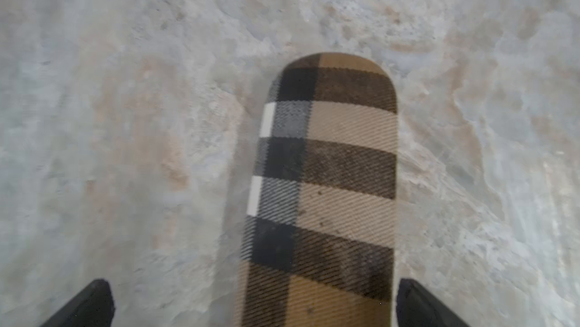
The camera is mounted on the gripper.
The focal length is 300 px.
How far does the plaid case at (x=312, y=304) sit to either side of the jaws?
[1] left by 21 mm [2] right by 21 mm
2
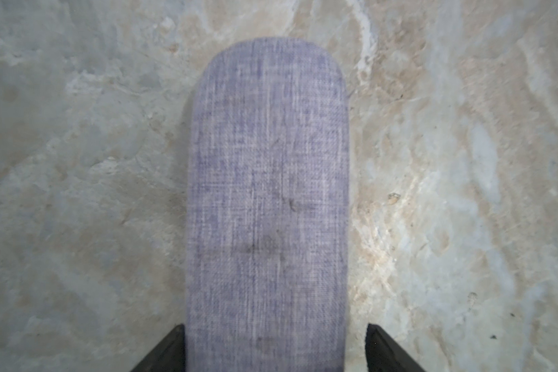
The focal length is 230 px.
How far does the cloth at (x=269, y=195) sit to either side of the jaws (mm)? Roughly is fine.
left by 4 mm
